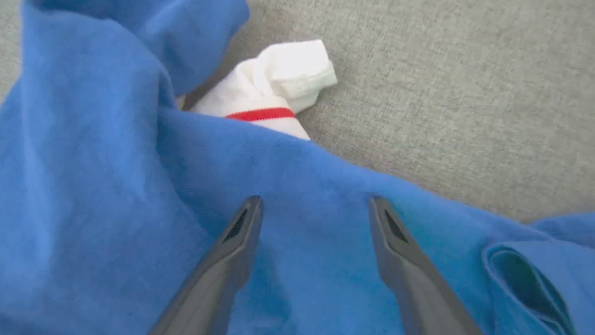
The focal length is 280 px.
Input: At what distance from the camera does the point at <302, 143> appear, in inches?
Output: 4.4 in
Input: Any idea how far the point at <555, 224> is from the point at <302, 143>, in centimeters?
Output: 11.8 cm
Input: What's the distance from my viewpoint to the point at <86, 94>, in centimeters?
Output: 9.9 cm
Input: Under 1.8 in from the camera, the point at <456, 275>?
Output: No
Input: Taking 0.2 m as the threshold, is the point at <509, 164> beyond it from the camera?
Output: No
